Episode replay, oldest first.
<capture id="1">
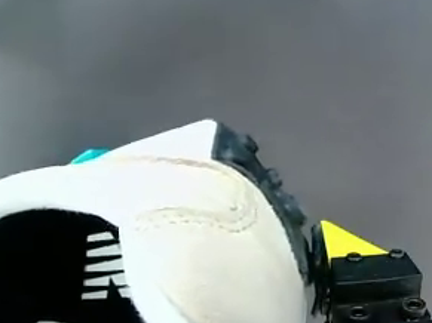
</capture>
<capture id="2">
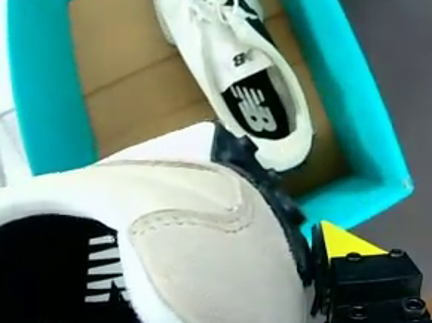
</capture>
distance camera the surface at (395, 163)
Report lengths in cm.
21.6
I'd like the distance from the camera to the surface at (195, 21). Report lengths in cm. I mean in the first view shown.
39.2
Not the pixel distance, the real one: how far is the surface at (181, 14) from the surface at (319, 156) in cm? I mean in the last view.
22.0
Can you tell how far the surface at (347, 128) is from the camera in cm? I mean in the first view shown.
38.0
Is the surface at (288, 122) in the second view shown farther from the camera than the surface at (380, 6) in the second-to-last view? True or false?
False
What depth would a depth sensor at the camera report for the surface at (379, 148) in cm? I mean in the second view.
23.6
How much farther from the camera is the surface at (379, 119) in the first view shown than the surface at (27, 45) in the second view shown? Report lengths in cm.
10.3
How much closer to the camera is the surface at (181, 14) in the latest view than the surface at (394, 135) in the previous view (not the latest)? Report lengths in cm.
10.5
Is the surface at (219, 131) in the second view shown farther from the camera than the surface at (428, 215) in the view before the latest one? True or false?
False
